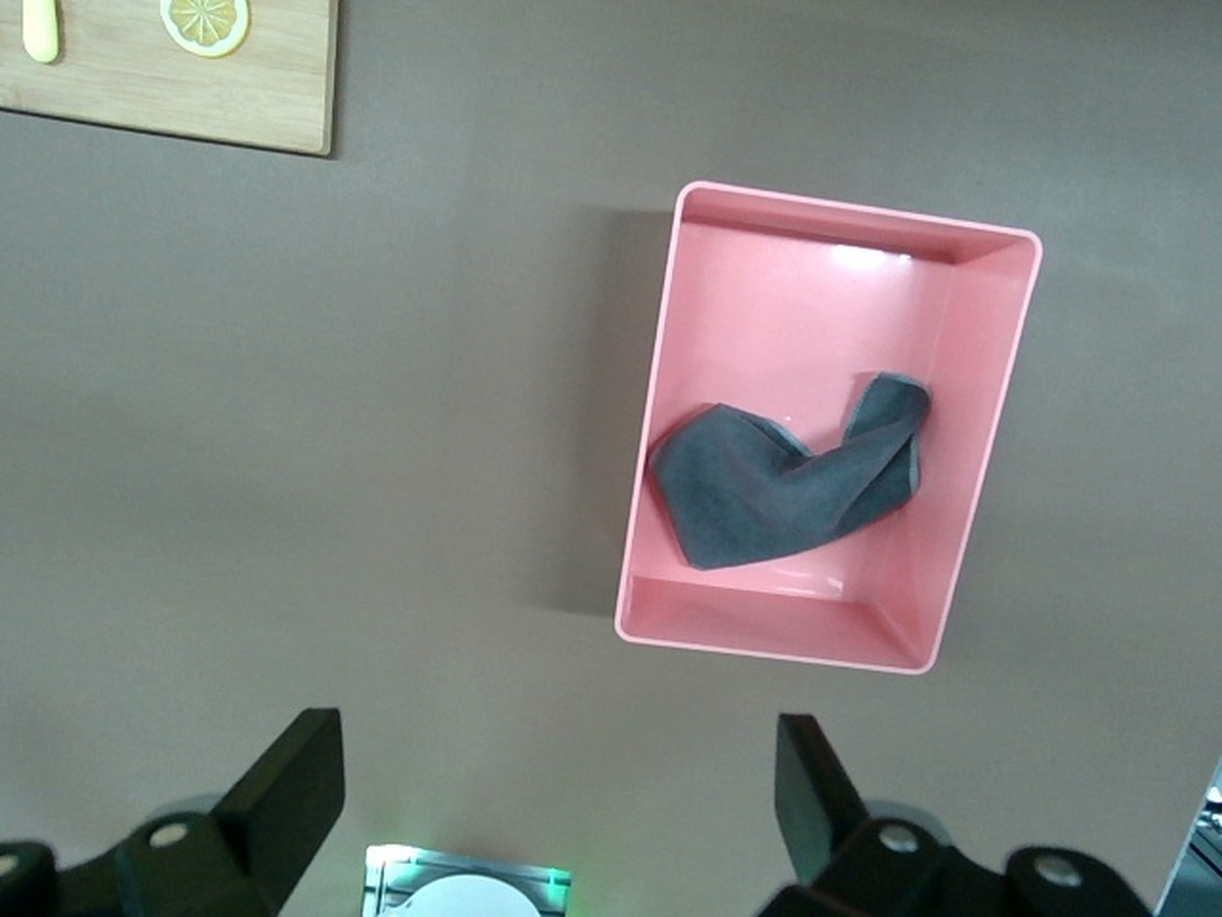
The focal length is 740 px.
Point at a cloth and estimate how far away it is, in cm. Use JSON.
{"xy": [749, 495], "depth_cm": 58.1}
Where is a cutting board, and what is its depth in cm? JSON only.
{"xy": [121, 75], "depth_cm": 52.4}
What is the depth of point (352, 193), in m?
0.557
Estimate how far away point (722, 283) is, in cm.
57.6
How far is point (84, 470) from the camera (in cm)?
60.6
